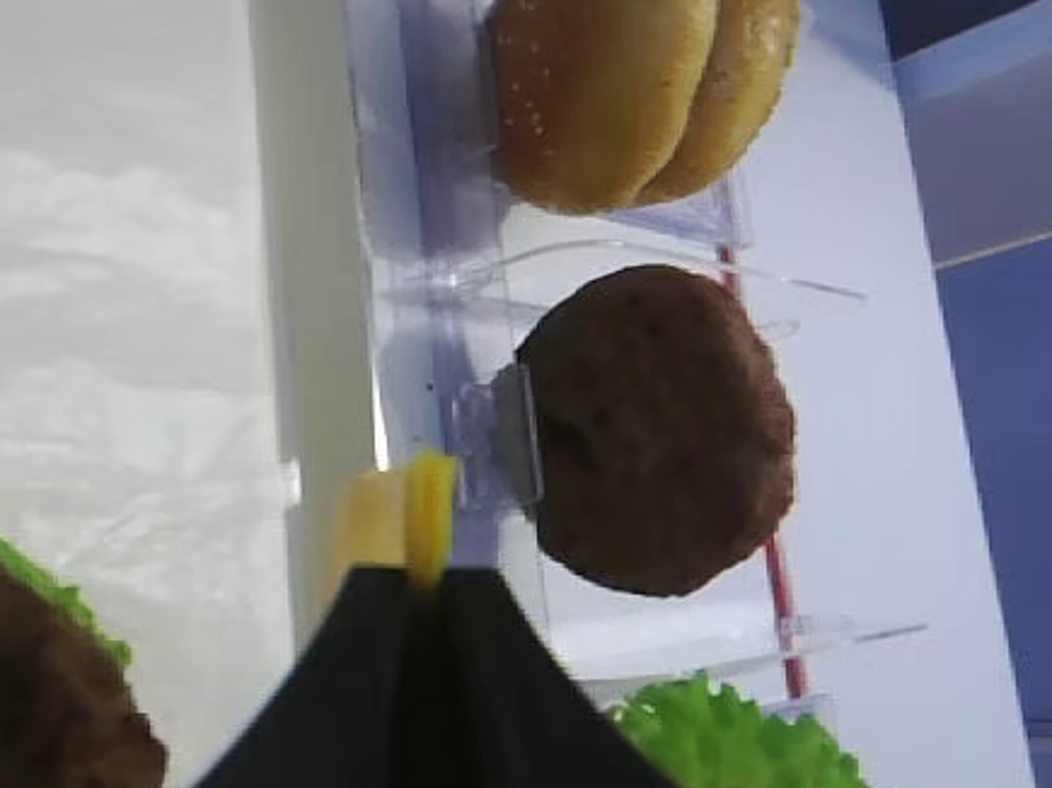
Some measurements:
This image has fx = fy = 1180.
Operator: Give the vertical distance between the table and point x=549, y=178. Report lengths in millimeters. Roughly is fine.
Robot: 43
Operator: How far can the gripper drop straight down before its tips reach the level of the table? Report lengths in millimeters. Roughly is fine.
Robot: 155
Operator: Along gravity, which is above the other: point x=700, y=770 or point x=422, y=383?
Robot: point x=700, y=770
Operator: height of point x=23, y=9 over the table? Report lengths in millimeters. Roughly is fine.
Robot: 0
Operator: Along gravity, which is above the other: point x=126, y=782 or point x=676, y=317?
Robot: point x=676, y=317
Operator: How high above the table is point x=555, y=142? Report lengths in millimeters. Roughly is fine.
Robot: 52
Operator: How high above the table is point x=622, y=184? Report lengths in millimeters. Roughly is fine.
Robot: 64
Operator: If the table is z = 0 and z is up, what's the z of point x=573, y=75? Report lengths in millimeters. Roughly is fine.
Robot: 64
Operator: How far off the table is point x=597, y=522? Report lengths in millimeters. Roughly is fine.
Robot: 41
